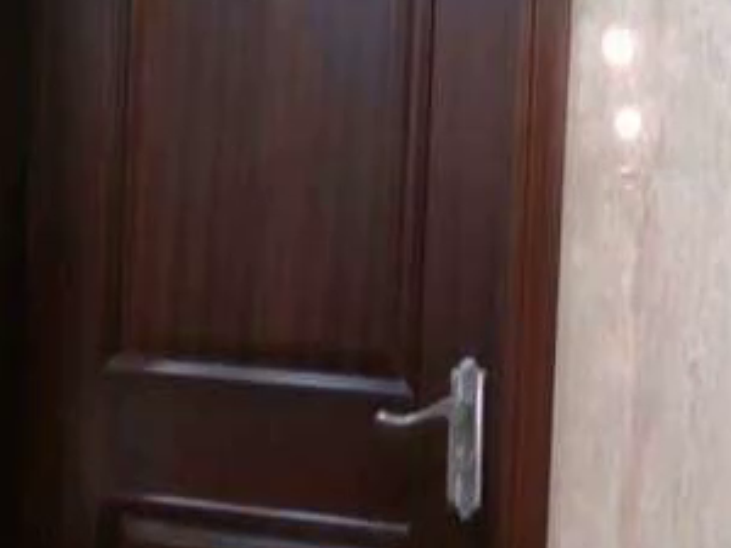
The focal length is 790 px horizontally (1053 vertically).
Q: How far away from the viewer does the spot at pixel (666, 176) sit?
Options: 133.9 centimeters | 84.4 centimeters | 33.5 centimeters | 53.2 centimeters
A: 84.4 centimeters
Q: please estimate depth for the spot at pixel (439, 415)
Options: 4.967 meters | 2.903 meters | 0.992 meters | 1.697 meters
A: 0.992 meters
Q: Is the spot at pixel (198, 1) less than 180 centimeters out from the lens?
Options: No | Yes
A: Yes
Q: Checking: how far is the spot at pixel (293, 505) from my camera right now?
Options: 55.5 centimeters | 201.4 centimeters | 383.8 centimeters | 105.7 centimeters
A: 105.7 centimeters
